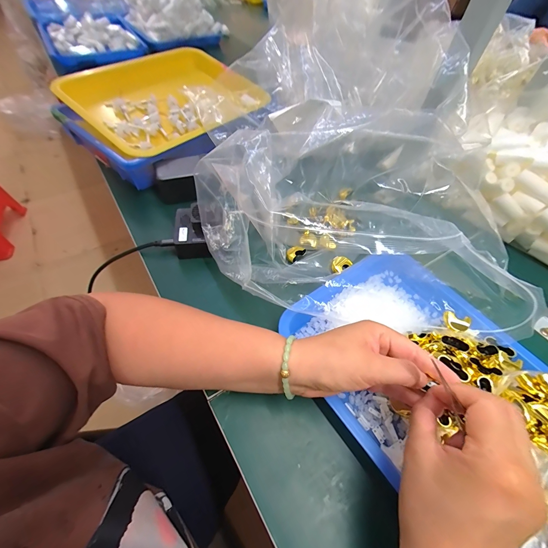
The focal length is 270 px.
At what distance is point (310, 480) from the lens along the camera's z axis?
10.00 inches

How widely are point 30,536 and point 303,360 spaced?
205 mm

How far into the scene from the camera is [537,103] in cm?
51.9

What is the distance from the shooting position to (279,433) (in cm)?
27.7

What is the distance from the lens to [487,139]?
323mm

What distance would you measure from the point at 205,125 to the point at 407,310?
1.427ft

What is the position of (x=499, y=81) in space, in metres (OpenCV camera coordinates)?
(0.401, -0.341, 0.487)

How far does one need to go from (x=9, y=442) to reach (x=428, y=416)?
0.292 m

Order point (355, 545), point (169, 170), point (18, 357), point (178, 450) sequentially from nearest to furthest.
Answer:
point (18, 357), point (355, 545), point (169, 170), point (178, 450)

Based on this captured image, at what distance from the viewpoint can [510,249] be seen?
460 millimetres

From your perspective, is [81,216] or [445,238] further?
[81,216]

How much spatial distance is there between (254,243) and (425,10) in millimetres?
355

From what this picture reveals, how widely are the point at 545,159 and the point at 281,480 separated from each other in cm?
51.1

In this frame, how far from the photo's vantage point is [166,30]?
817 millimetres

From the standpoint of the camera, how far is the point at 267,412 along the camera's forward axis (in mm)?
289

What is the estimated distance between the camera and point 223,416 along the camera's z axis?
0.282m

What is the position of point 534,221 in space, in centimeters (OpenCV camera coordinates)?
(38.0, -7.7, 40.0)

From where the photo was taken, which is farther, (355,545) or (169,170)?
(169,170)

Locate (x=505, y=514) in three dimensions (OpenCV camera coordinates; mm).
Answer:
(131, 137, 156)

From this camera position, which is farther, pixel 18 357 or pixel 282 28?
pixel 282 28

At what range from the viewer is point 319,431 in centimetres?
28.0

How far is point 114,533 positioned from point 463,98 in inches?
20.75

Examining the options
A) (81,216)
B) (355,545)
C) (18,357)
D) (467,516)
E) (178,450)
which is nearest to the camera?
(467,516)
